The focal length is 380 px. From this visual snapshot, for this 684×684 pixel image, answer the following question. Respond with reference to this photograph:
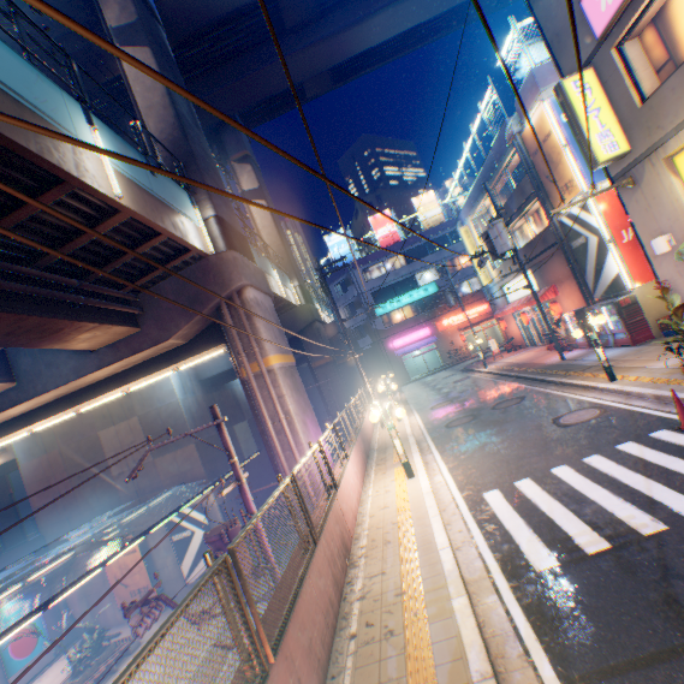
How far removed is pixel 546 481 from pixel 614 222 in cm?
1363

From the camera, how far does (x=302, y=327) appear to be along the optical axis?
27.7m

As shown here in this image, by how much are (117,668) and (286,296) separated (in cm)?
2171

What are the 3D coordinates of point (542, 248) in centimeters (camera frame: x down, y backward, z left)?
(-536, -2206, -1149)

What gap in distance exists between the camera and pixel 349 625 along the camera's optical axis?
18.2ft

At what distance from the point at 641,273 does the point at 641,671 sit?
16.9 m

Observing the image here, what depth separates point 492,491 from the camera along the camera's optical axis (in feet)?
28.1

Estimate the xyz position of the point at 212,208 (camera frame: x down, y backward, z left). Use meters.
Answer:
(-5.09, -14.76, 4.95)

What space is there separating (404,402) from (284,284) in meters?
12.6

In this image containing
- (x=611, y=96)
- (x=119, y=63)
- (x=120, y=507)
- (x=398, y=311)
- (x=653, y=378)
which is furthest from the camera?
(x=398, y=311)

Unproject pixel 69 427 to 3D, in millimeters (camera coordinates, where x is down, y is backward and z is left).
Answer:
(5695, -25597, 18179)

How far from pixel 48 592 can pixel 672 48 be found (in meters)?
37.7

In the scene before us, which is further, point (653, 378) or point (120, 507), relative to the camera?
point (120, 507)

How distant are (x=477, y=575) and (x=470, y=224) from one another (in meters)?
30.6

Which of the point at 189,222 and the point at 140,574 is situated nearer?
the point at 189,222

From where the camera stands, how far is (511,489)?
27.1 ft

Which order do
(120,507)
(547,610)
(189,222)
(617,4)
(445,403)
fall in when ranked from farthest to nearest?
(120,507), (445,403), (189,222), (617,4), (547,610)

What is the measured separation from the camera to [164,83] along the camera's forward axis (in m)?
1.97

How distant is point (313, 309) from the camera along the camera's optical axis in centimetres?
2859

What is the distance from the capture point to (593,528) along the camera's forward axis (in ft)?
19.4

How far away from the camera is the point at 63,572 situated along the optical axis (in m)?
23.6

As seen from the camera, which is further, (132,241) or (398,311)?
(398,311)

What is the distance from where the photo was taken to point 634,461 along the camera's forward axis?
741cm
